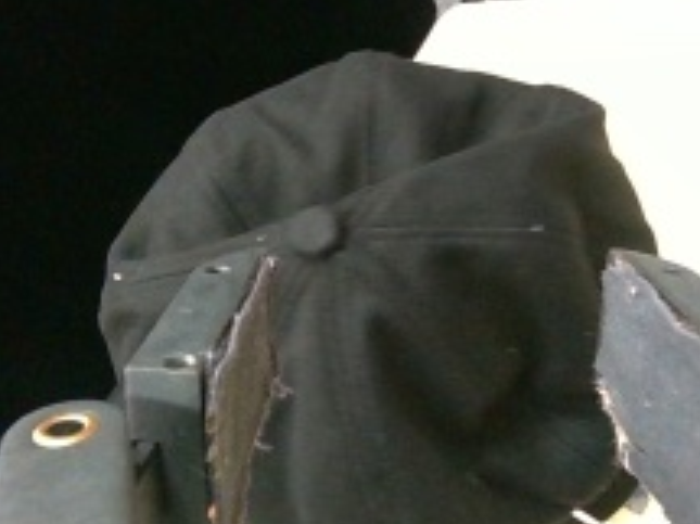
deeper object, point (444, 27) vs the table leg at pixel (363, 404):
no table leg in this image
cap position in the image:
(418, 356)
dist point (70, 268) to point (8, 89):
30.6 cm
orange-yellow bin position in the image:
can't see any orange-yellow bin
